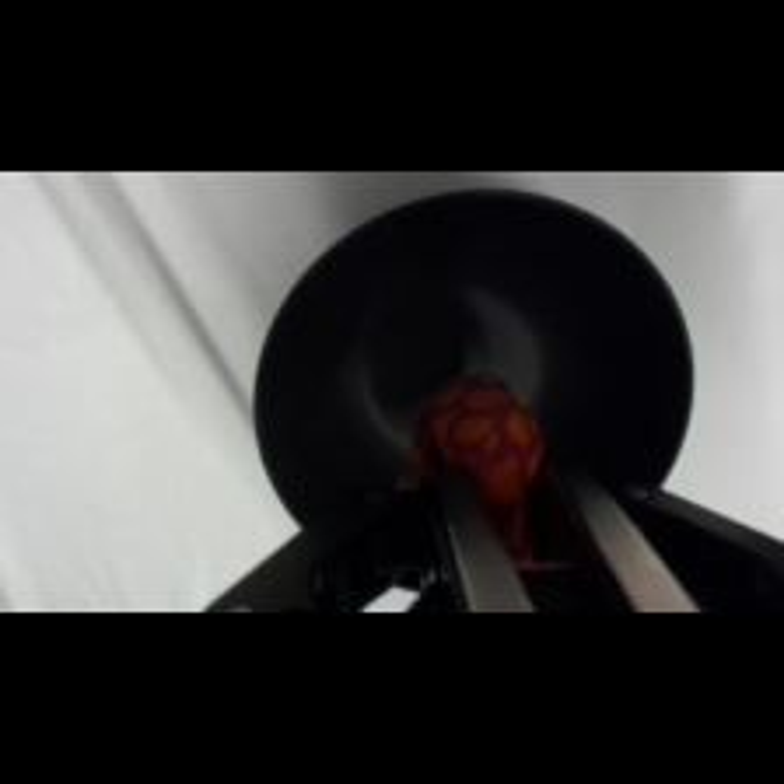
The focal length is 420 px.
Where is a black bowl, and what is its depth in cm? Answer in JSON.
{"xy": [540, 295], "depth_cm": 20.4}
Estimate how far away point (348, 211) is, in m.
0.200
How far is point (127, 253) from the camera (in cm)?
20.5
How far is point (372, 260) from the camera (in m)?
0.179
